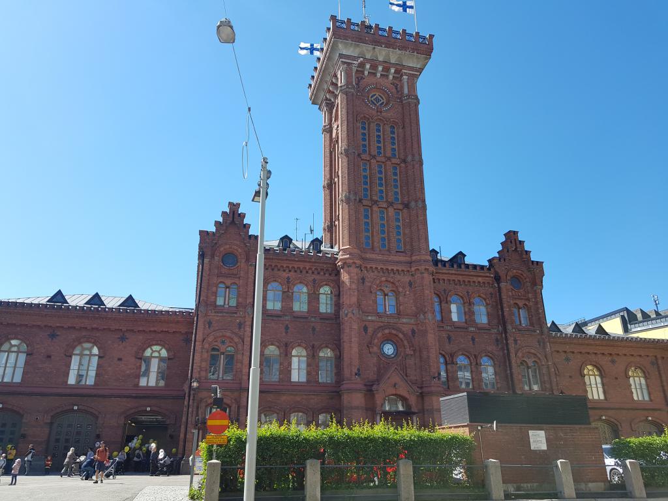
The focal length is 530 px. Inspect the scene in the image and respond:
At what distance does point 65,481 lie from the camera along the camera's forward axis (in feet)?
84.2

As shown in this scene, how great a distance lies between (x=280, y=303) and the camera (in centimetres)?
3881

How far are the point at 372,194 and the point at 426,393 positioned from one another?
16334mm

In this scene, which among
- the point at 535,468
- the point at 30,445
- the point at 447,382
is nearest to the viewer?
the point at 535,468

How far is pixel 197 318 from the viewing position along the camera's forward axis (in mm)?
36531

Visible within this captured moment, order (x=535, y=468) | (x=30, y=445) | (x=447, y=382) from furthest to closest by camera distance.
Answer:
(x=447, y=382), (x=30, y=445), (x=535, y=468)

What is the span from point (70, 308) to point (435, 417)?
86.1 feet

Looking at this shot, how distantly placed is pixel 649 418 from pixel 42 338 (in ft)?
156

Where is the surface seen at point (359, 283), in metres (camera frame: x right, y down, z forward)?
(1.85, 2.42, 39.16)

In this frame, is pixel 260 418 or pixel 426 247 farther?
pixel 426 247

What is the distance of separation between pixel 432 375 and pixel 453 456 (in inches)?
650

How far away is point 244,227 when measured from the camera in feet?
130

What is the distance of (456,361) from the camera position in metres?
39.9

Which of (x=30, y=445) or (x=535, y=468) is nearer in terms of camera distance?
(x=535, y=468)

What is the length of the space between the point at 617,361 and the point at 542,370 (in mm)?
9364

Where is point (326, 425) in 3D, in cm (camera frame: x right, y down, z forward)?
(-51, 1189, 3612)

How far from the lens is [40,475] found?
31.3 m

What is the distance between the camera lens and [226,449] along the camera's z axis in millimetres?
18016

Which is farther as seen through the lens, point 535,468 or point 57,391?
point 57,391

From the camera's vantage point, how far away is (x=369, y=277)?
39.8 meters

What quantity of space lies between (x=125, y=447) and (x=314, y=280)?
16.8m

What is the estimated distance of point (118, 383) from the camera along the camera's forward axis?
3616 cm

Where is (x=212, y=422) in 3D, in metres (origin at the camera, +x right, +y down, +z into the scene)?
(-3.76, 5.35, 16.55)
